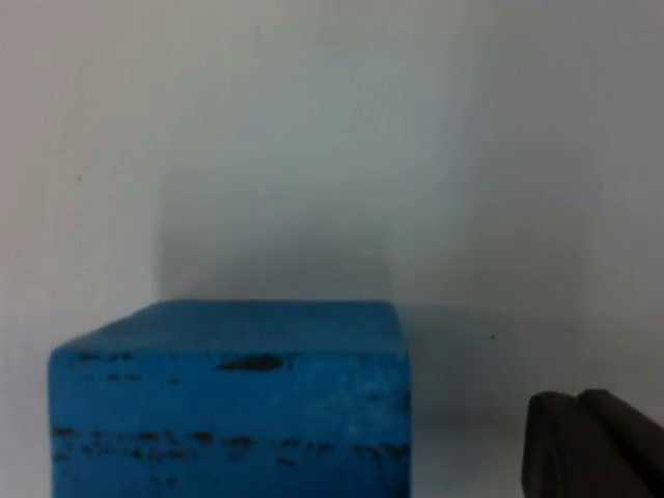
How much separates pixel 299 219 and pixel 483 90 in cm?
4.8

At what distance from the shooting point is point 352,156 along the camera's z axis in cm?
13.7

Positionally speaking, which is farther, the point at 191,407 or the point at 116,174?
the point at 116,174

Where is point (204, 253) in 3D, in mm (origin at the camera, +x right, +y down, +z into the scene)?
(-28, -3, 141)

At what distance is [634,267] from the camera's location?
13.4 centimetres

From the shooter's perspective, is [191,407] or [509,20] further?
[509,20]

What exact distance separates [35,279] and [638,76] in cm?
13.8

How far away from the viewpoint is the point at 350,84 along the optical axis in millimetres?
136

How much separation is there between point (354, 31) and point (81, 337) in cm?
8.4

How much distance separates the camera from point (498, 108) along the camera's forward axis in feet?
0.441

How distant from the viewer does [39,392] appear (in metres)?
0.146

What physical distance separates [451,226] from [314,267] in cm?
3.1

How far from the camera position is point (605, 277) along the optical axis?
0.135 metres

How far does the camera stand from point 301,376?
0.287 ft

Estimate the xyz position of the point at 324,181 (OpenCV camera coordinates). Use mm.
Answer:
(-1, -19, 138)

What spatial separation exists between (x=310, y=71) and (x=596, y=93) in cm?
6.0

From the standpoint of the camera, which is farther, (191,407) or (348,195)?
(348,195)

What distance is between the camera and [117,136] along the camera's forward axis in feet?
0.463

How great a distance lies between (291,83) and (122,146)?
40mm

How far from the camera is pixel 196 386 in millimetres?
88

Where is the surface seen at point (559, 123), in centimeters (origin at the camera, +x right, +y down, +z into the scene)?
(4.8, -3.0, 13.4)
